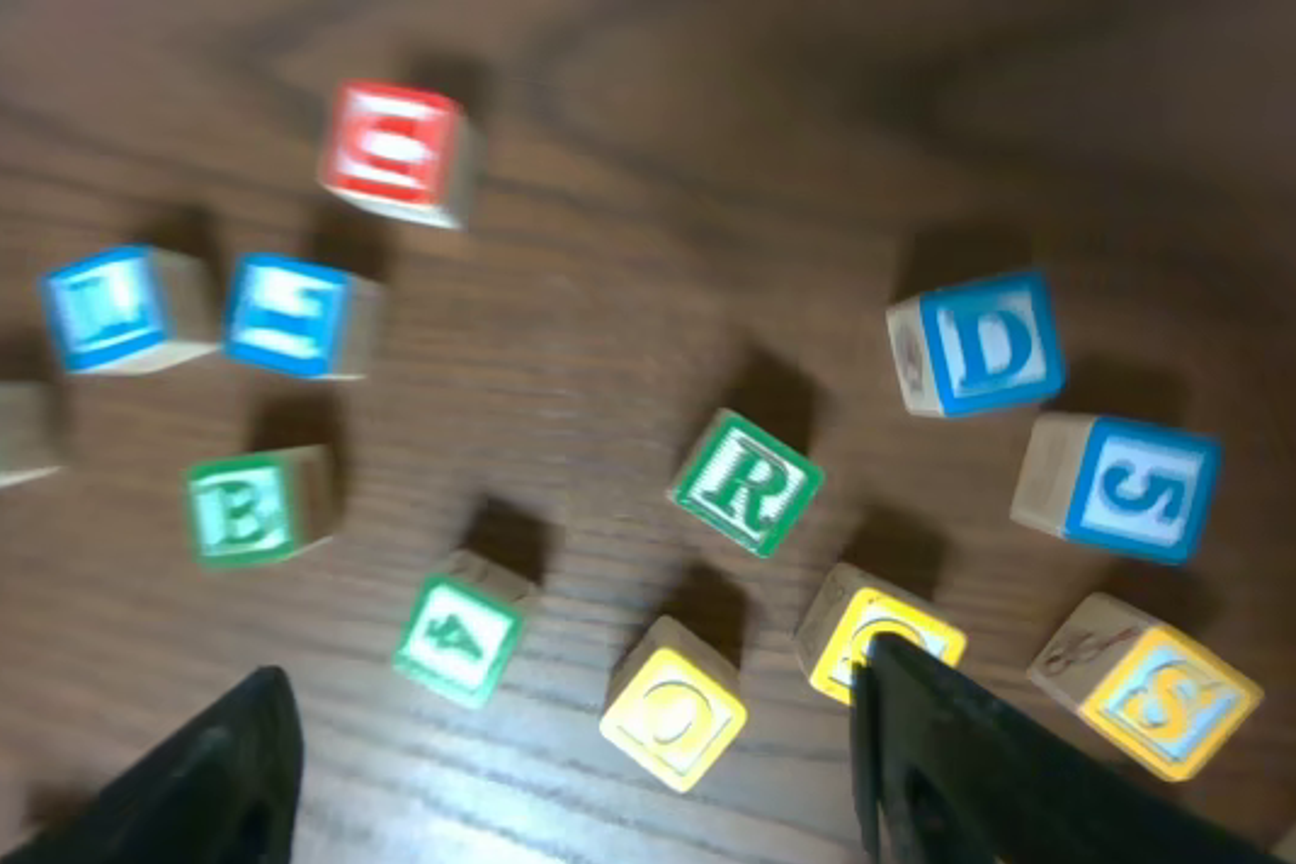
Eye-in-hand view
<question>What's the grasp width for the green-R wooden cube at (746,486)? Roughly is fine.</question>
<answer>31 mm</answer>
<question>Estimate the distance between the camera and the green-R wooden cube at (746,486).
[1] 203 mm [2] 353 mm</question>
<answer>[1] 203 mm</answer>
